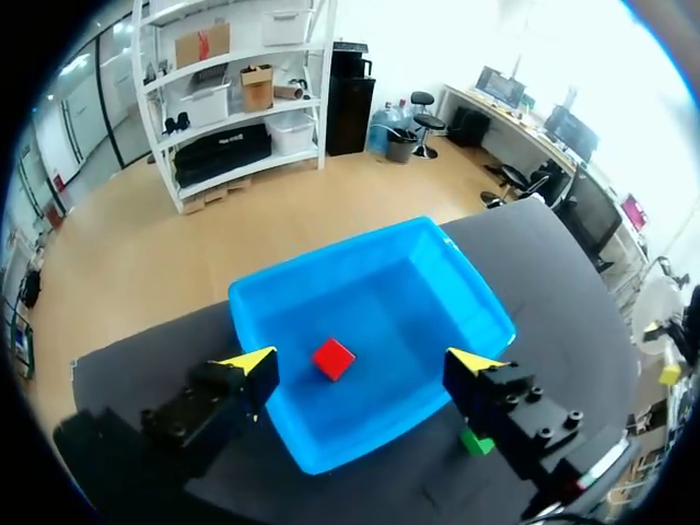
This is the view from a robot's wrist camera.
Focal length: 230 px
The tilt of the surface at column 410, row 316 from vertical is 89°.
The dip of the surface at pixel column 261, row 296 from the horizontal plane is 86°.
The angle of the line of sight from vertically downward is 36°.
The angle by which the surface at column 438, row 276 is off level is 87°.
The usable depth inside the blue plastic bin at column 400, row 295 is 2.8 inches.
